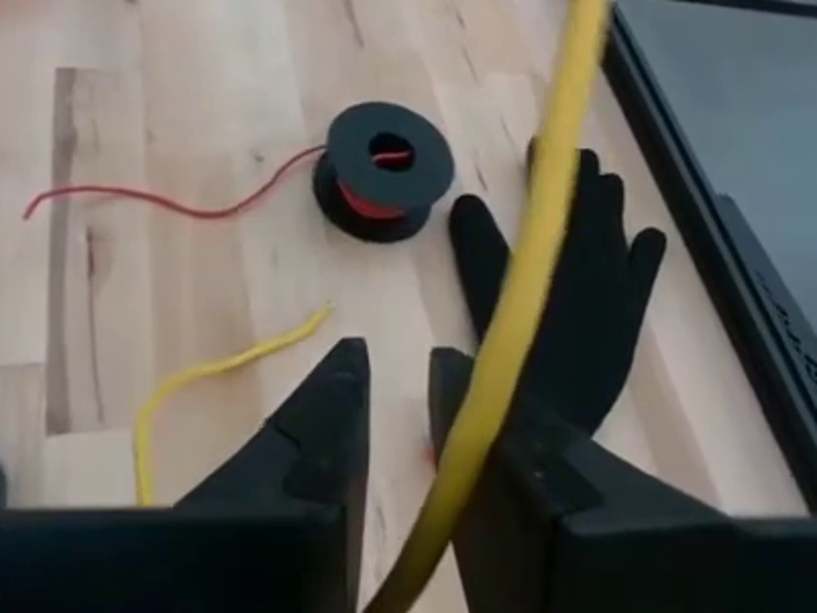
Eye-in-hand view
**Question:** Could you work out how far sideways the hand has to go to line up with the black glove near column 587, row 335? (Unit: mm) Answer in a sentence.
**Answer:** Measured left/right from the fingertips, the black glove near column 587, row 335 sits 114mm to the right.

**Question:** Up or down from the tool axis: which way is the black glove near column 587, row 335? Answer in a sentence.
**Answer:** To aim directly at the black glove near column 587, row 335, the end effector must shift, in its own frame, down.

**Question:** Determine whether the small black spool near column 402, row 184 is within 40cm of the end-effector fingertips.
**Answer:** yep

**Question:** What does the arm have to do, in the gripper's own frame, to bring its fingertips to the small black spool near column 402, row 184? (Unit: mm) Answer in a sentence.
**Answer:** Using the gripper's own axes, the move from the fingertips to the small black spool near column 402, row 184 is 20mm to the right, 24mm down and 222mm forward.

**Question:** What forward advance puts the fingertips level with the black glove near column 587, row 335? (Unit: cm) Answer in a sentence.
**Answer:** The approach-axis offset between the TCP and the black glove near column 587, row 335 is 20.3cm.

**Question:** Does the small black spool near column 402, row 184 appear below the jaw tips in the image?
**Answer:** Nope.

